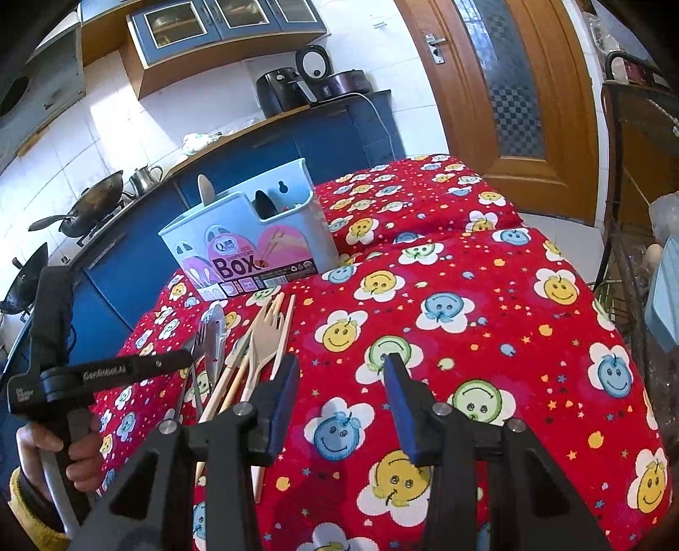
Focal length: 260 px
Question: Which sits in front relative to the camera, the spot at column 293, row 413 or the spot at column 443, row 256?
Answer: The spot at column 293, row 413

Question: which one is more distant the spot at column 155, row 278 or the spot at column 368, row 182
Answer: The spot at column 155, row 278

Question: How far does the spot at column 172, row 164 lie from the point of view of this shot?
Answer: 95 cm

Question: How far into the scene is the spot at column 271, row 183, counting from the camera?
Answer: 26 cm

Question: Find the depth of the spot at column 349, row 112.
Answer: 101 cm

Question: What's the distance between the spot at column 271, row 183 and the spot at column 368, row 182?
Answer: 21 cm

